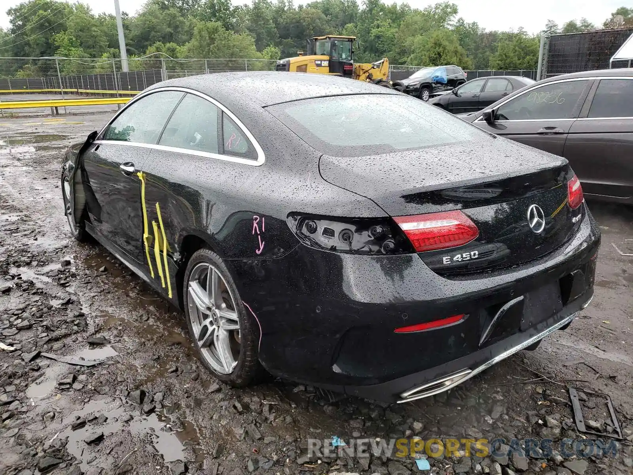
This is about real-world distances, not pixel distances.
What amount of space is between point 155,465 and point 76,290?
217 cm

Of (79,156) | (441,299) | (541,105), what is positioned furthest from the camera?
(541,105)

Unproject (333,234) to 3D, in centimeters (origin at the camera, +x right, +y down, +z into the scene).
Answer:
(7, -1, 194)

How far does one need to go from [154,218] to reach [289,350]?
1.35m

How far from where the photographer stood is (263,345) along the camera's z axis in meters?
2.23

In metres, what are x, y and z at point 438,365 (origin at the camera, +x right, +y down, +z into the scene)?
(0.47, 0.50, 1.96)

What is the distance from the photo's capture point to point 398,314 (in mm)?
1858

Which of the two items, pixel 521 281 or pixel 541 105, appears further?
pixel 541 105

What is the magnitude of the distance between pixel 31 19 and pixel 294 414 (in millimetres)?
94337

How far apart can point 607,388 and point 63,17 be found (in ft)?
301

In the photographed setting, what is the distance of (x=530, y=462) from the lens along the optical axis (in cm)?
209

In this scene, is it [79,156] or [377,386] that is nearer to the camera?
[377,386]

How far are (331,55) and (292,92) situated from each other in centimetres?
2080

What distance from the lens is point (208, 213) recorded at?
2453 millimetres

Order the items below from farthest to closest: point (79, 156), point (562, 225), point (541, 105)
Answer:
point (541, 105), point (79, 156), point (562, 225)

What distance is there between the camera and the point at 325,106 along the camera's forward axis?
2752 mm

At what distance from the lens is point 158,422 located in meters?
2.38

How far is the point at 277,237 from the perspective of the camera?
2.09 meters

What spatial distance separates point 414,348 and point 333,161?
0.85 metres

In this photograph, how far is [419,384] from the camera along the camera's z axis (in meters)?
1.96

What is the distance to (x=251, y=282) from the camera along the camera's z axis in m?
2.20

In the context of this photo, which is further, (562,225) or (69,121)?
(69,121)

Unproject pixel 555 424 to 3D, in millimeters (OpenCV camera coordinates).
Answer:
(1091, 854, 2295)
